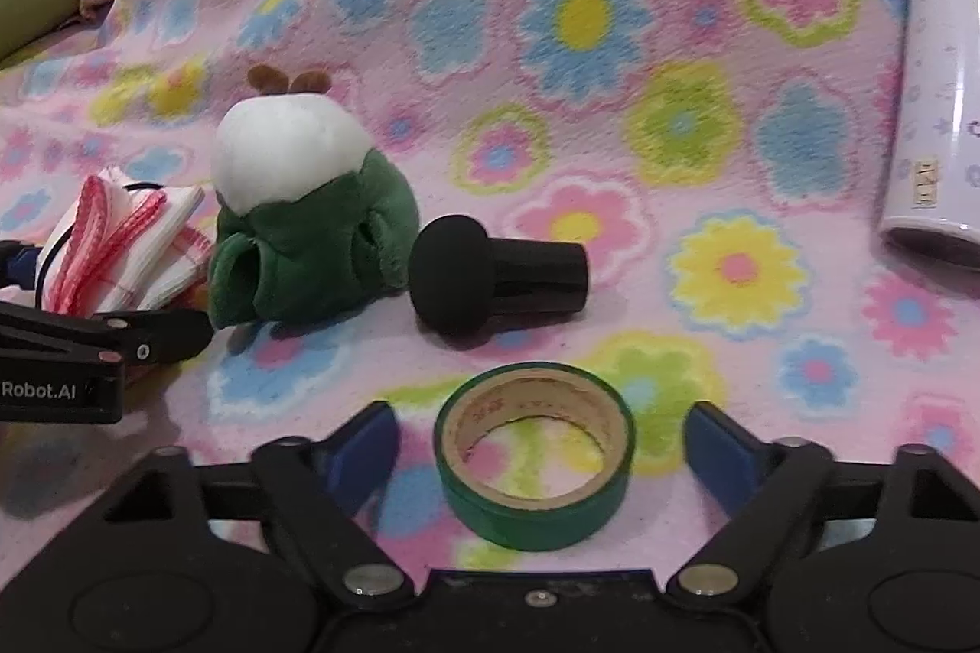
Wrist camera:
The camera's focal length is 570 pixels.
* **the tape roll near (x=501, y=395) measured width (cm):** 4.5
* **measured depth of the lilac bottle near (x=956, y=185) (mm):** 168
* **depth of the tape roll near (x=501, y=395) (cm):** 14.8
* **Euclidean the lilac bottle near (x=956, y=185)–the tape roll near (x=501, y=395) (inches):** 6.9
